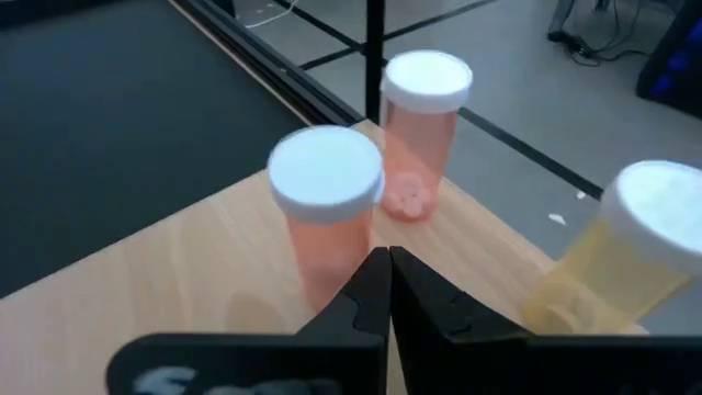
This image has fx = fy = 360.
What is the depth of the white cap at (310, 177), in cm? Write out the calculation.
Actual span ≈ 2.6 cm
Endpoints: (270, 183), (381, 167)
Apparent span = √((381 - 270)² + (183 - 167)²) = 112 px
Depth = focal length × actual span / apparent span = 360 × 2.6 / 112 = 8.4 cm
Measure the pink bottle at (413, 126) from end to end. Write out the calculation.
Actual span ≈ 6.5 cm
Endpoints: (389, 213), (435, 51)
Apparent span = √((435 - 389)² + (213 - 51)²) = 168 px
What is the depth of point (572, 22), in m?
2.26
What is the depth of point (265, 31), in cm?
226.3
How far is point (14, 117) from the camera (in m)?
0.28
